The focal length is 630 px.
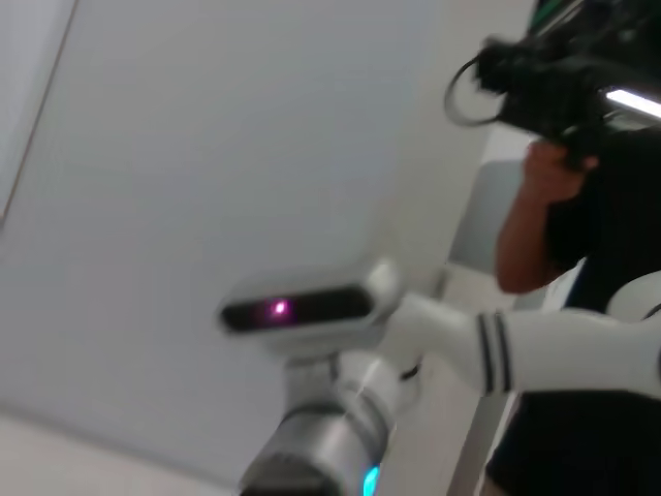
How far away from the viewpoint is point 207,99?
26.26 inches

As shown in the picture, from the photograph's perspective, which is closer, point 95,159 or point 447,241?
point 95,159

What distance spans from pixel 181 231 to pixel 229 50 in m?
0.199

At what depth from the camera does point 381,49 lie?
671mm

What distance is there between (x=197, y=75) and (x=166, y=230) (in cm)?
16.7

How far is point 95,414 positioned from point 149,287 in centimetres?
15.1

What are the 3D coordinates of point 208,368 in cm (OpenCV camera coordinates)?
(-12.6, 12.9, 68.8)

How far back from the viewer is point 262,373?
689 mm

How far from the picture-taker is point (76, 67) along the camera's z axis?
2.166 feet

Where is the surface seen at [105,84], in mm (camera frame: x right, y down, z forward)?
(-227, -174, 662)

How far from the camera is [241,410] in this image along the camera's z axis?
0.693m

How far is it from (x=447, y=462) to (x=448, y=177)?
0.673 meters

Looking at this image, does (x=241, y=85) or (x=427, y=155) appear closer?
(x=241, y=85)

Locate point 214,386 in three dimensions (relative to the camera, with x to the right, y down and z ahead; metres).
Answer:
(-0.120, 0.149, 0.690)

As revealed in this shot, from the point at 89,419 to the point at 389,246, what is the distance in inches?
35.75

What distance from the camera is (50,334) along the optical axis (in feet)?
2.221

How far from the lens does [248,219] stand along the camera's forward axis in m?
0.676

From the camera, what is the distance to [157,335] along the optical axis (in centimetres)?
68.3

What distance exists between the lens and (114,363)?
0.684m

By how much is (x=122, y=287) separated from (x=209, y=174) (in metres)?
0.153
